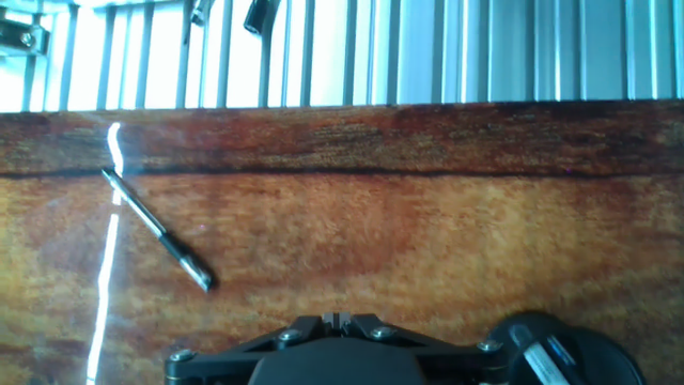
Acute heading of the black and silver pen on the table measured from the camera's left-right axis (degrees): 44 deg
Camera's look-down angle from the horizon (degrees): 80 deg
